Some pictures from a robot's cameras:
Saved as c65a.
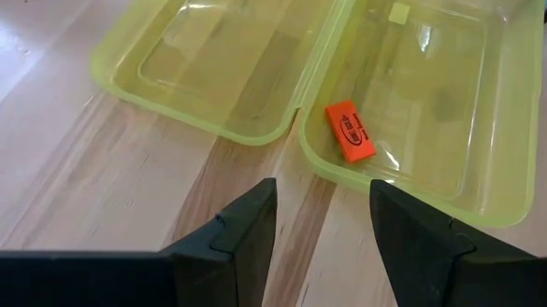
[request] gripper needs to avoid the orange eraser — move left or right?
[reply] Left.
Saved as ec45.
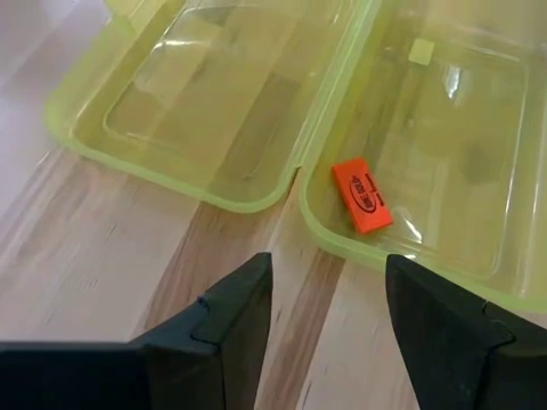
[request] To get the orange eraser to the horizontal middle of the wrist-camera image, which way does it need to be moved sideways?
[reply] Left.
